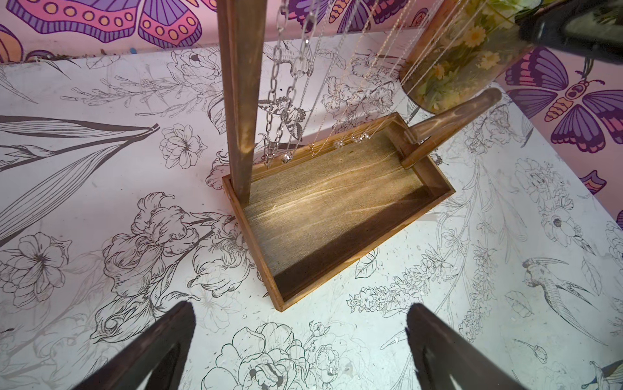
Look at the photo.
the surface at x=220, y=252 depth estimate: 255 mm
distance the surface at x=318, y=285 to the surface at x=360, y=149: 221 mm
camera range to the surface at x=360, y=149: 362 mm
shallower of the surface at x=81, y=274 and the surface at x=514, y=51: the surface at x=81, y=274
